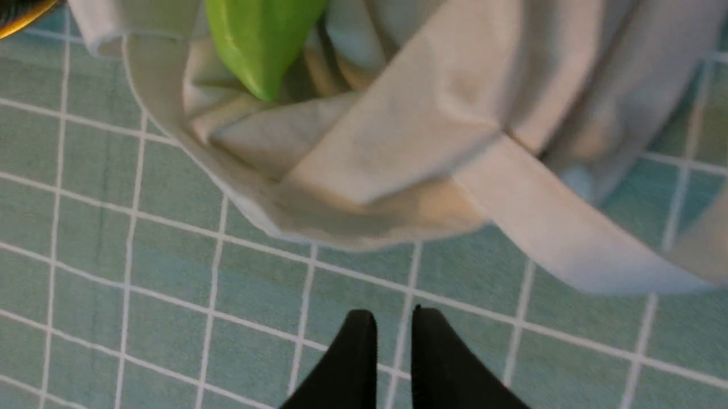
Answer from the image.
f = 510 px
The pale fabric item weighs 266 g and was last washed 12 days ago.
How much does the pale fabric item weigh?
266 g
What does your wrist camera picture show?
It shows a pale cloth item with a strap and a bright green object on a green surface with a white grid, with dark gripper fingers at the bottom edge.
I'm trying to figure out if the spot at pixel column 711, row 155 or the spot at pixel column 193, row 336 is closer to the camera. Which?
spot at pixel column 711, row 155
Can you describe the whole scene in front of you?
A crumpled off-white cloth item, possibly a bag, lies across the top of a green surface marked with white grid lines. A shiny green object sits on the cloth, and part of something golden and rounded shows in the top left corner. Two dark gripper fingers reach in from the bottom, and the lower part of the surface is otherwise clear.
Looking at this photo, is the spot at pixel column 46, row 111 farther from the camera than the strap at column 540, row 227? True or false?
True
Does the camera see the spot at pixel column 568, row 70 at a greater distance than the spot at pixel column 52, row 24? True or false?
False
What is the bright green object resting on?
It is resting on the pale, crumpled fabric.
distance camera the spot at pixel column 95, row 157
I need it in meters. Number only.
0.285
